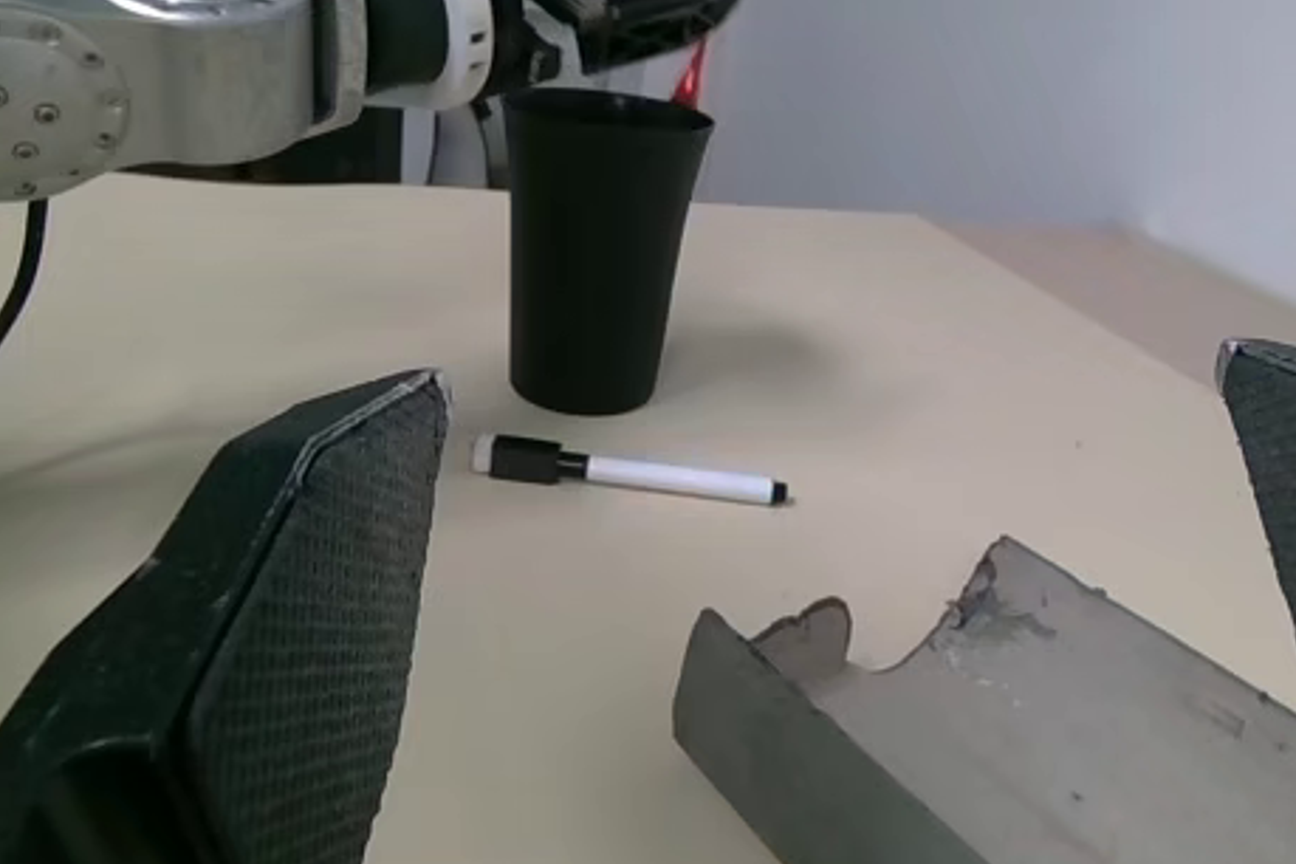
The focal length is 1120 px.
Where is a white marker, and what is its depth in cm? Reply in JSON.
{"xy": [501, 456], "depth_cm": 37.6}
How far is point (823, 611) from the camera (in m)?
0.280
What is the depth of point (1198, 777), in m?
0.276
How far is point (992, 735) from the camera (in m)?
0.289
